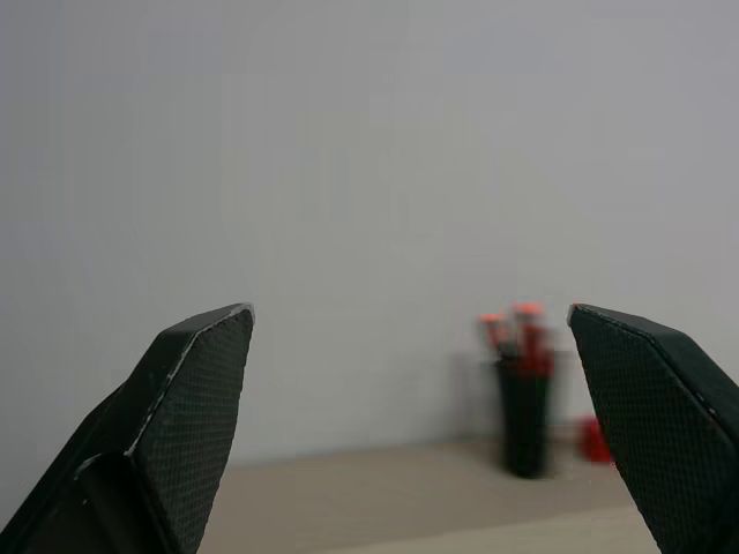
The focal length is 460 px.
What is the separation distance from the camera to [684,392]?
6.5 centimetres

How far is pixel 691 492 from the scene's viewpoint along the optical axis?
0.213ft

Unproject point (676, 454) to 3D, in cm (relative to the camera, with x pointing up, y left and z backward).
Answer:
(-2.6, -4.6, -6.8)

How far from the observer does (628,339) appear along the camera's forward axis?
0.080 meters

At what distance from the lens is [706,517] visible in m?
0.062

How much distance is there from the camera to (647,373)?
0.242 ft

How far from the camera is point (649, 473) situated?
0.074 meters

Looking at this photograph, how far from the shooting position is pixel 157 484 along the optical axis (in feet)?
0.198

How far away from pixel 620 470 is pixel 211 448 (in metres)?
0.074

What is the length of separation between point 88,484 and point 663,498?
3.26 inches

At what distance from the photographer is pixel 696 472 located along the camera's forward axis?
2.51 inches

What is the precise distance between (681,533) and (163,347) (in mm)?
84

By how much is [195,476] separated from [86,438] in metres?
0.019

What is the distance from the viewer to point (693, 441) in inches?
2.51

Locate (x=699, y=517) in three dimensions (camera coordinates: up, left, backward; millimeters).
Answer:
(-34, -47, -64)

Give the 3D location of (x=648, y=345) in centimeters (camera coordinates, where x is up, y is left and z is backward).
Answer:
(-1.1, -4.6, -7.4)
